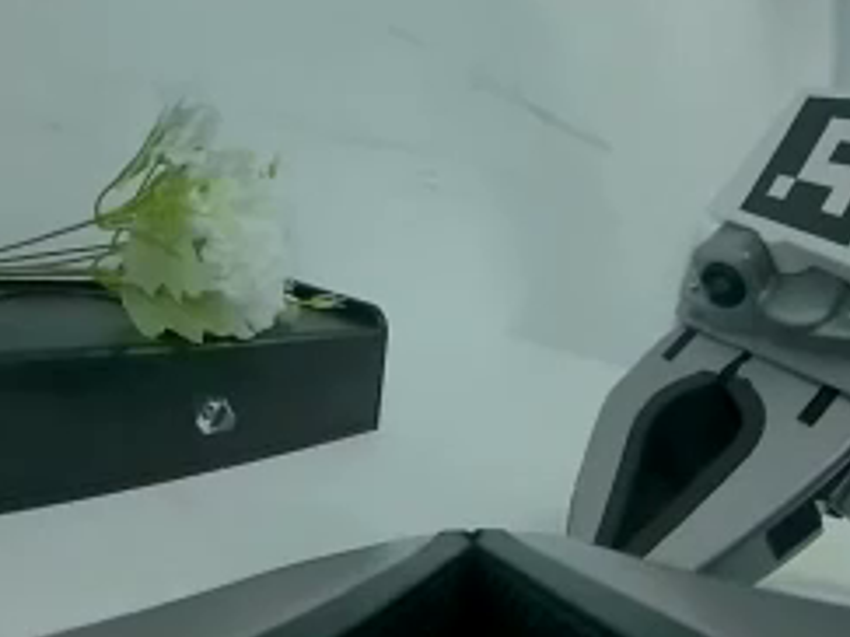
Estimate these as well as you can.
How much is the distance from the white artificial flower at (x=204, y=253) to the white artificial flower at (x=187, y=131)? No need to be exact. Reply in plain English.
~2 inches

